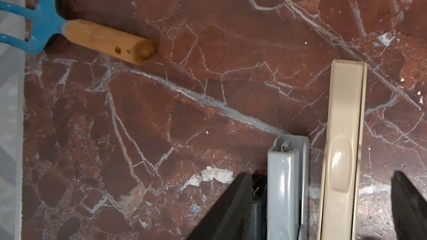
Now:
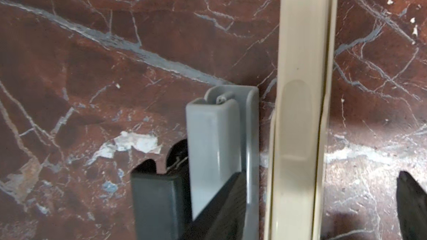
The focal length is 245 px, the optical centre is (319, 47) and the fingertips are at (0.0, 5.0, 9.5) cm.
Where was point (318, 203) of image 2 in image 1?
[354, 225]
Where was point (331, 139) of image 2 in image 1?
[361, 178]
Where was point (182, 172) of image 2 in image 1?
[261, 199]
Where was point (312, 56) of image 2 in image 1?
[352, 123]
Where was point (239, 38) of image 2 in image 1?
[295, 101]
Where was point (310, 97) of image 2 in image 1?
[350, 150]
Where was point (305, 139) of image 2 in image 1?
[347, 179]
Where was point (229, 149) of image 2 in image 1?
[294, 185]
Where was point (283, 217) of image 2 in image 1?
[330, 235]
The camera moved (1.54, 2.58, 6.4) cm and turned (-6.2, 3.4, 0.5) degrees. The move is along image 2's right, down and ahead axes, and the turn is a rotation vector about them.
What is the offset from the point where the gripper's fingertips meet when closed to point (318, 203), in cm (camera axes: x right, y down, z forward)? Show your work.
Same point in image 1: (354, 225)
Lens distortion: small
With the camera's turn undone = (354, 225) rotated by (6.2, -3.4, -0.5) degrees = (339, 186)
Parallax in x = 339 - 318 = 21 px
Pixels from centre = 339 - 319 = 20 px
Depth = (focal length * move right - pixels from centre * move ahead) / parallax = (245 * 1.54 - 20 * 6.4) / 21 = (377.3 - 128) / 21 = 249.3 / 21 = 11.9 cm
Right of the camera ~ -0.1 cm
Down from the camera ~ 7.1 cm
From the fingertips = (right, down, depth) - fingertips = (-0.1, 7.1, 11.9) - (0.0, 5.0, 9.5) = (-0.1, 2.1, 2.4) cm
Would closing now pinch that exact spot? no
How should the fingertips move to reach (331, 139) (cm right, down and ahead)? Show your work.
Same point in image 1: (361, 178)
Lens distortion: small
With the camera's turn undone = (361, 178) rotated by (6.2, -3.4, -0.5) degrees = (345, 144)
Parallax in x = 345 - 331 = 14 px
Pixels from centre = 345 - 319 = 26 px
Depth = (focal length * move right - pixels from centre * move ahead) / parallax = (245 * 1.54 - 26 * 6.4) / 14 = (377.3 - 166.4) / 14 = 210.9 / 14 = 15.1 cm
Right of the camera ~ 0.7 cm
Down from the camera ~ 5.3 cm
From the fingertips = (right, down, depth) - fingertips = (0.7, 5.3, 15.1) - (0.0, 5.0, 9.5) = (0.7, 0.3, 5.6) cm
Would closing now pinch that exact spot? no
